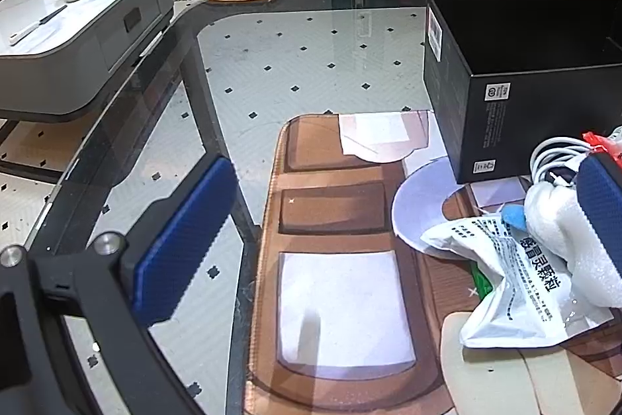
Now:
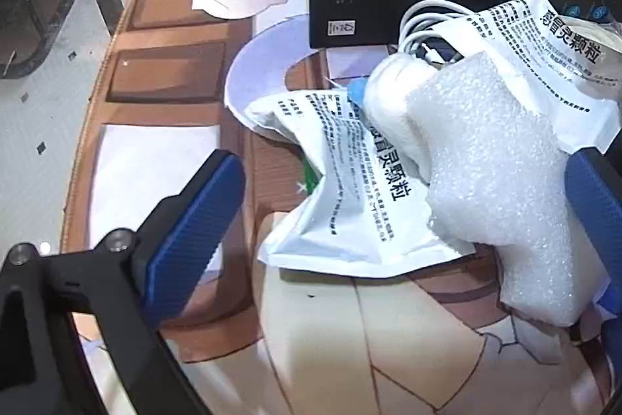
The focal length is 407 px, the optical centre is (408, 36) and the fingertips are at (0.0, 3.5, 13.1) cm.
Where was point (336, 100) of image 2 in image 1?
[493, 223]
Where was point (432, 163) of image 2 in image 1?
[577, 259]
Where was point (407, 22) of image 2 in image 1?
[536, 157]
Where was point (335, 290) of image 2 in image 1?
[509, 363]
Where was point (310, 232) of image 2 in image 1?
[496, 320]
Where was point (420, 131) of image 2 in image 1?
[569, 237]
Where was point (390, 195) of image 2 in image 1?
[544, 288]
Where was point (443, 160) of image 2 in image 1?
[584, 256]
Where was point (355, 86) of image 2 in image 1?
[507, 211]
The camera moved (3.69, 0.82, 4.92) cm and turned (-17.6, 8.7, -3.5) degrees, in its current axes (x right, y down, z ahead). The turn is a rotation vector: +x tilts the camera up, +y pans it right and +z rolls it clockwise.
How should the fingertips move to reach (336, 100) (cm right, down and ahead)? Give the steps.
Same point in image 1: (493, 223)
Lens distortion: too large to triangulate
Depth ≈ 15.6 cm
Right of the camera = (x - centre x) · depth / focal length = (336 - 408) · 15.6 / 407 = -2.8 cm
Down from the camera = (y - centre y) · depth / focal length = (100 - 36) · 15.6 / 407 = 2.5 cm
Offset = (right, down, depth) - fingertips = (-2.8, 2.5, 15.6) - (0.0, 3.5, 13.1) = (-2.8, -1.0, 2.5) cm
Between the fingers? no
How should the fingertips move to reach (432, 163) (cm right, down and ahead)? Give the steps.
Same point in image 1: (577, 259)
Lens distortion: too large to triangulate
Depth ≈ 12.0 cm
Right of the camera ≈ 0.7 cm
Down from the camera ≈ 3.9 cm
Offset = (right, down, depth) - fingertips = (0.7, 3.9, 12.0) - (0.0, 3.5, 13.1) = (0.7, 0.4, -1.1) cm
Between the fingers? yes
